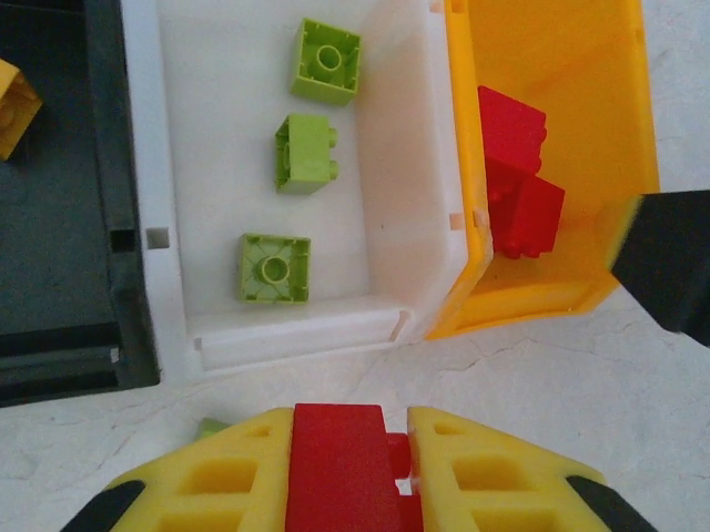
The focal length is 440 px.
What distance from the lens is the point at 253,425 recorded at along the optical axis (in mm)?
81

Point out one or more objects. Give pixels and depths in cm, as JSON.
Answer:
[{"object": "bare table", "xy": [533, 378], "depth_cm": 28.7}, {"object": "black bin", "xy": [56, 278], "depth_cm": 19.2}, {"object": "orange bin", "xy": [555, 67], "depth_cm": 25.7}, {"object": "white bin", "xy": [145, 166], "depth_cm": 13.6}, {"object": "red brick", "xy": [334, 478], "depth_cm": 7.7}]

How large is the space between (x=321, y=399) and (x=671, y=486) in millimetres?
296

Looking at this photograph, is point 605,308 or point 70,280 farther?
point 605,308

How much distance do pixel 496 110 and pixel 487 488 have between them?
6.81 inches

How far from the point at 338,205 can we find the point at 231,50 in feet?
0.316

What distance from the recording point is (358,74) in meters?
0.235

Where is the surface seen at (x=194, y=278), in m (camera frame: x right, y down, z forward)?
(-0.076, 0.006, 0.214)

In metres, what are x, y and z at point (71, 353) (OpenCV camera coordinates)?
(-0.101, 0.031, 0.157)

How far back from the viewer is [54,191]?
192mm

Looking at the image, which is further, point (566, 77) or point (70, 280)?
point (566, 77)

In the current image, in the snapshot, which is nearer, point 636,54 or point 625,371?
point 636,54

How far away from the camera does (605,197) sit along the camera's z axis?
240mm

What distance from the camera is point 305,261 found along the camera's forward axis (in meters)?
0.208

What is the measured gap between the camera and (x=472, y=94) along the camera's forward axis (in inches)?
7.03

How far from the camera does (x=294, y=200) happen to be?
23.1 cm

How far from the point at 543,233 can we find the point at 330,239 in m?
0.122

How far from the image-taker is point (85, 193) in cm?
19.6
